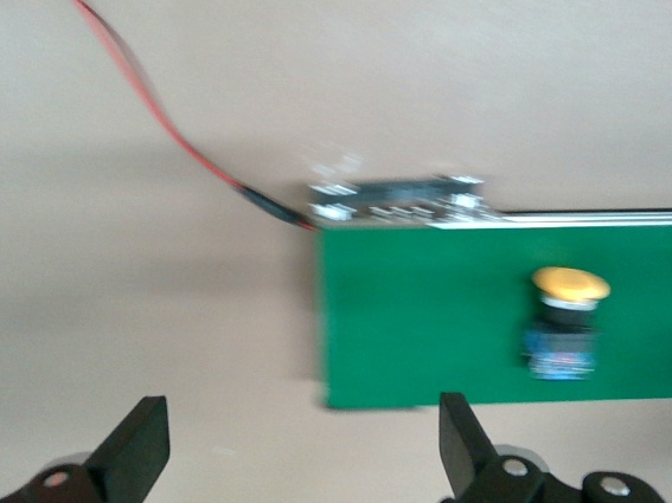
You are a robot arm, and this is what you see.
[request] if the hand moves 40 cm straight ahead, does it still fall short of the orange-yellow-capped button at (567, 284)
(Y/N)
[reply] N
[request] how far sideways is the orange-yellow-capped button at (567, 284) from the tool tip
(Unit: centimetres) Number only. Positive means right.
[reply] +17.4
